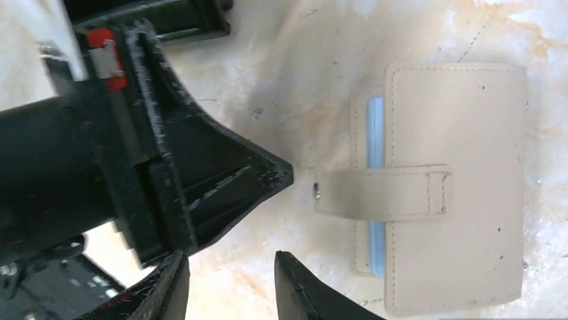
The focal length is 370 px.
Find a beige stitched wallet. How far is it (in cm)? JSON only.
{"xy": [442, 195], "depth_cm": 15.2}
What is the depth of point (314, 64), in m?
0.216
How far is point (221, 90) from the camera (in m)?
0.244
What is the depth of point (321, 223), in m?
0.222
